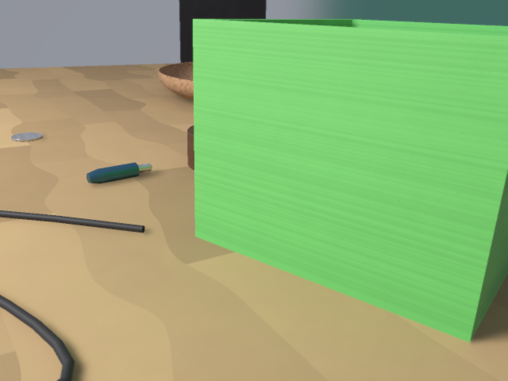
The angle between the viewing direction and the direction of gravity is 70 degrees.
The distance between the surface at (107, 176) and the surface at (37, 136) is 141 millimeters.
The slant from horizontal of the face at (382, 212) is 90 degrees.
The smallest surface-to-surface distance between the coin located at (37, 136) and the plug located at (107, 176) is 124 millimeters.
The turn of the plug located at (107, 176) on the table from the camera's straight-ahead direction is 51 degrees.
